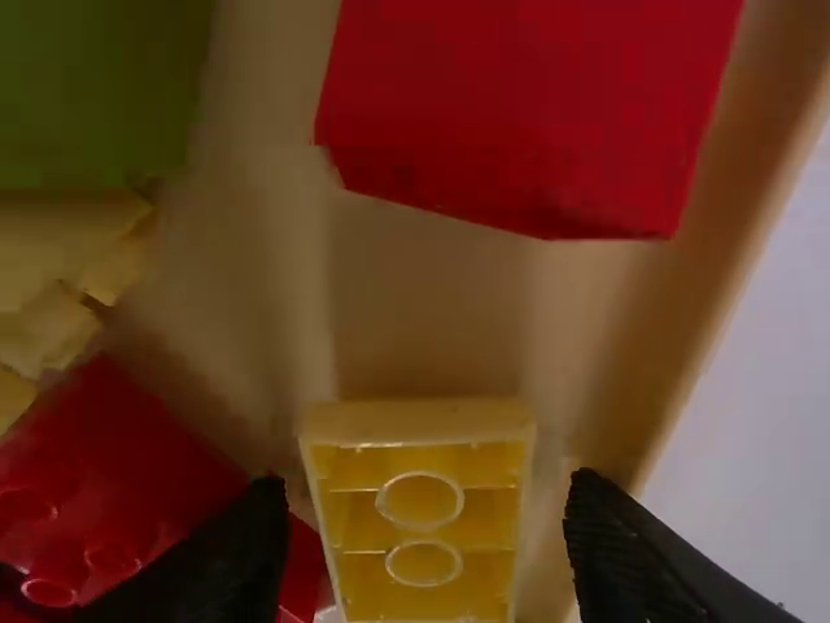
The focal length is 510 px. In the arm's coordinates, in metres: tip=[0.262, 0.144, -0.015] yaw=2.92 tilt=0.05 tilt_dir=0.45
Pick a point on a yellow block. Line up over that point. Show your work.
Yellow block: at (422, 505)
Going straight down, the gripper lands at: (428, 500)
Error right in the picture ~ -0.001 m
Error up in the picture ~ 0.001 m
Picture right, in the arm's axes = (cos(yaw), sin(yaw)) = (cos(2.92), sin(2.92)) = (-0.976, 0.220)
Picture up, in the arm's axes = (-sin(yaw), cos(yaw)) = (-0.220, -0.976)
Move = error right * picture right + error up * picture up = -0.001 * (-0.976, 0.220) + 0.001 * (-0.220, -0.976) = (0.001, -0.001) m
Goal = tip + move = (0.262, 0.144) + (0.001, -0.001) = (0.263, 0.143) m
Distance to move = sqrt(0.001**2 + (-0.001)**2) = 0.001 m
Lined up before moving (within 0.02 m)? 0.001 < 0.02, so yes
